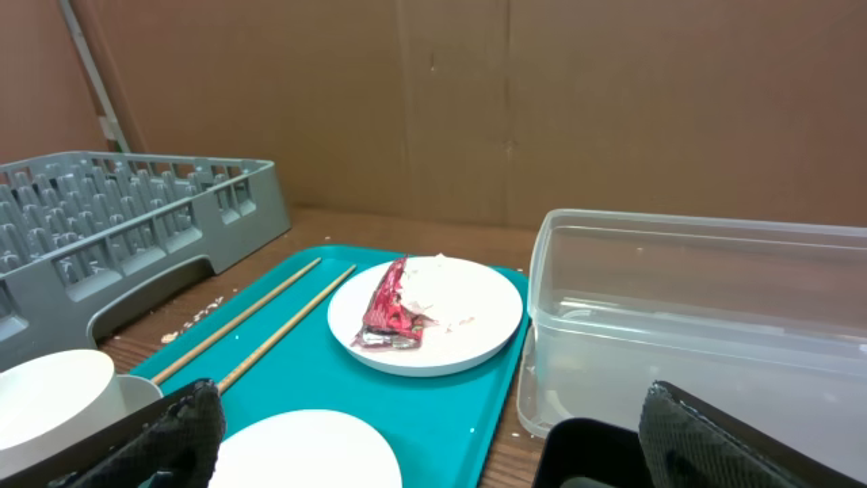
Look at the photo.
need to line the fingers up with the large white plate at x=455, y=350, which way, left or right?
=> right
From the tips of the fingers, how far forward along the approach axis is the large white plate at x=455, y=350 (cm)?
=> 23.6 cm
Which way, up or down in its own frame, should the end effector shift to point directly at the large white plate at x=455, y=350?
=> down
